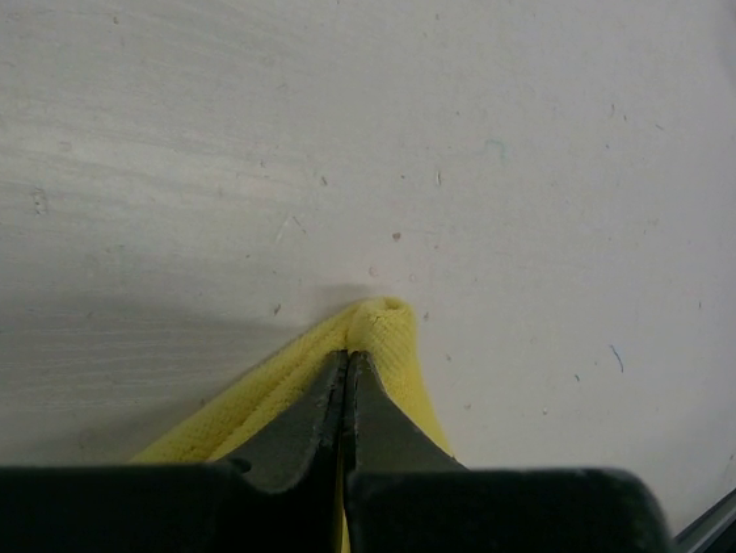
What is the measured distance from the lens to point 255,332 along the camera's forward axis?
5.50 inches

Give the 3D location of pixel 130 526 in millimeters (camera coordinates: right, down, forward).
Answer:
(-15, 15, 32)

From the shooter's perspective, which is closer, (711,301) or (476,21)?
(476,21)

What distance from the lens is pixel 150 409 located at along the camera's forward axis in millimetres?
123

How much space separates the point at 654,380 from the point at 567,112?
0.603ft

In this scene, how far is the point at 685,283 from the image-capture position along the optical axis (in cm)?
34.5

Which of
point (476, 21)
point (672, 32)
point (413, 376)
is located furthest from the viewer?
point (672, 32)

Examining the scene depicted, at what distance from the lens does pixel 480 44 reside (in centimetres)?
19.6

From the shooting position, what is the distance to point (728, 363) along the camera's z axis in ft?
1.37

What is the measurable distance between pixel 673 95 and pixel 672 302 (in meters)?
0.13

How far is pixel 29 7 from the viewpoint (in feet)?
0.34

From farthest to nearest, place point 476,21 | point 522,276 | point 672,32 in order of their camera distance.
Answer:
point 672,32
point 522,276
point 476,21

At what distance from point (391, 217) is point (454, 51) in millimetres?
69

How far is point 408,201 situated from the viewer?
175mm

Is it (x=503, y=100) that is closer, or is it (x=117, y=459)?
(x=117, y=459)

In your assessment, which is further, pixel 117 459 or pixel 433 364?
pixel 433 364

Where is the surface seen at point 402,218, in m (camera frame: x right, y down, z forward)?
(0.012, -0.019, 0.173)

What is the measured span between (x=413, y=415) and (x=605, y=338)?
0.15 meters

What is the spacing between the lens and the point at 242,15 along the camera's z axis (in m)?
0.13

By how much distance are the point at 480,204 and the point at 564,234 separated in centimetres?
6.4

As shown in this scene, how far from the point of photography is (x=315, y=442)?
0.08m

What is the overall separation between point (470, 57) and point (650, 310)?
20.5cm

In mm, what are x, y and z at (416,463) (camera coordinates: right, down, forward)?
(7, 27, 74)
